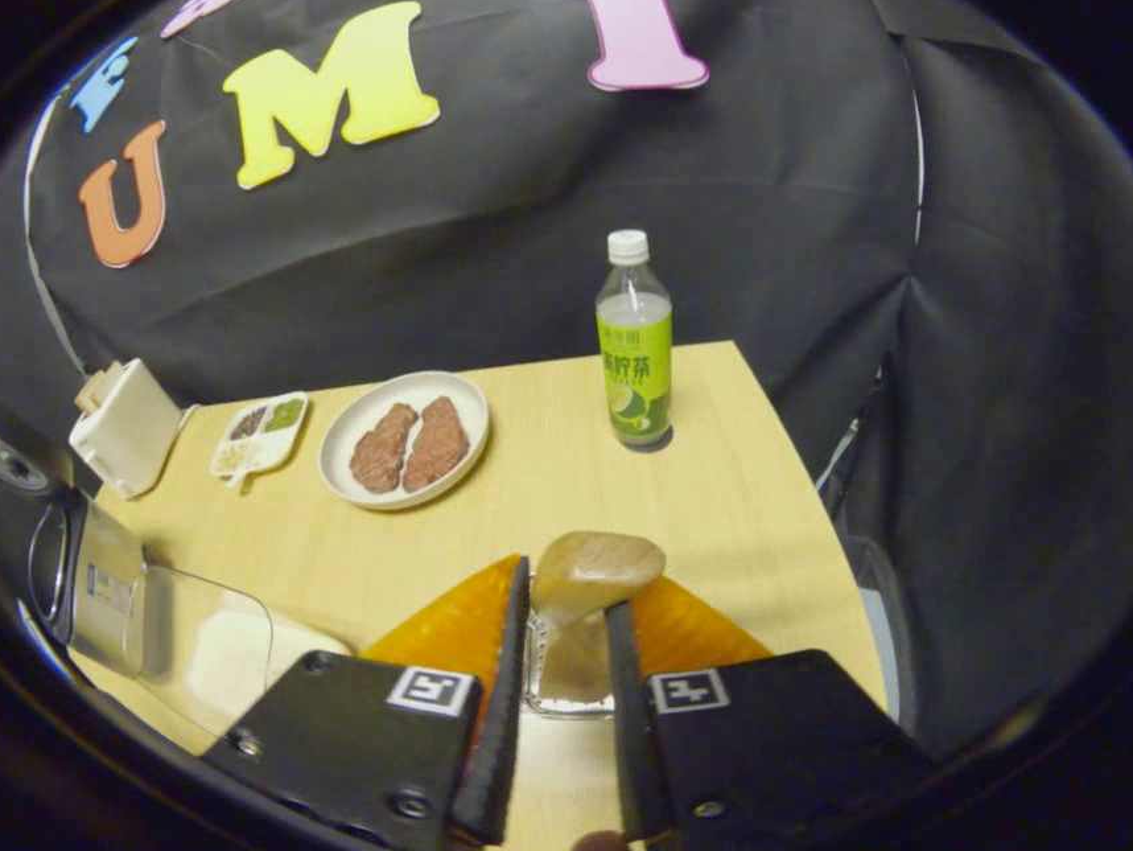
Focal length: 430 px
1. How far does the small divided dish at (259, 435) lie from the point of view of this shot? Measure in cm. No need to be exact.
50 cm
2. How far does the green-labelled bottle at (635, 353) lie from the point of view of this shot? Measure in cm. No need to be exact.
33 cm
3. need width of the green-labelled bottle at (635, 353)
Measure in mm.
58 mm
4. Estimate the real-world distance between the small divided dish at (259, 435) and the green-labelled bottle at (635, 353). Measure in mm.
535 mm
